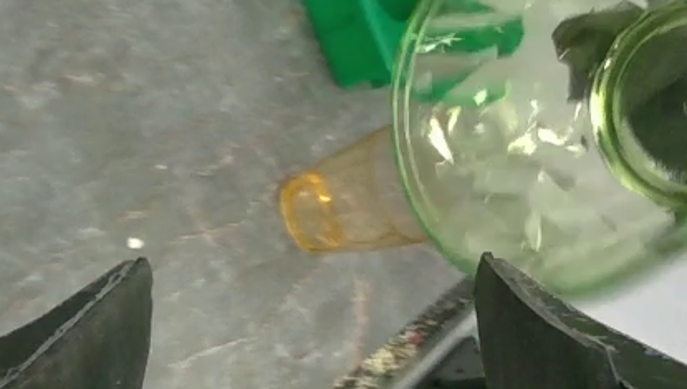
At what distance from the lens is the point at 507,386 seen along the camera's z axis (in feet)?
0.408

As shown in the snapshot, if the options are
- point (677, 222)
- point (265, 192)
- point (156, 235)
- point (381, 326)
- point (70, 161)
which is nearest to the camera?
point (677, 222)

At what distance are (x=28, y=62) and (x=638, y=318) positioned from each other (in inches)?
26.87

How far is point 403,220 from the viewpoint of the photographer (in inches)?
18.34

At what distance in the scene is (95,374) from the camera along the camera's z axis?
0.354 ft

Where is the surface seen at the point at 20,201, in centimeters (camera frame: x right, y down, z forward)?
(-16.7, 0.3, 36.4)

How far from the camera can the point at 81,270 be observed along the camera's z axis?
0.381m

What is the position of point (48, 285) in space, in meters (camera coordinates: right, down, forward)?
(-0.153, 0.047, 0.365)

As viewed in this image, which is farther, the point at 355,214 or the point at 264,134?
the point at 264,134

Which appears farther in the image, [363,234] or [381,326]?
[381,326]

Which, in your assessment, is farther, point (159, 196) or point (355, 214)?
point (355, 214)

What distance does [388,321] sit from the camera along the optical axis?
0.585m

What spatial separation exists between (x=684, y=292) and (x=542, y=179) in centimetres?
70.1

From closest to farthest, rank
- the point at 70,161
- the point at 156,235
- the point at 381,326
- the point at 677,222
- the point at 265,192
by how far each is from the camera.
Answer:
the point at 677,222, the point at 70,161, the point at 156,235, the point at 265,192, the point at 381,326

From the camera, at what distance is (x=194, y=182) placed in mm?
461

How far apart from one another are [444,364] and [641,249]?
0.492 meters

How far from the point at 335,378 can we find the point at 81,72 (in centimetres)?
27.4

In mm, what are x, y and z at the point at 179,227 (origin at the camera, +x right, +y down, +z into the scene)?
(-102, 20, 441)

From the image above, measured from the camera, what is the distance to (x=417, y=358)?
1.979 ft

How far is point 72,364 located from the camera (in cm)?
9.8

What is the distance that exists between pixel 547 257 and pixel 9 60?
1.079ft

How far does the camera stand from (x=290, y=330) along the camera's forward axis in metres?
0.496
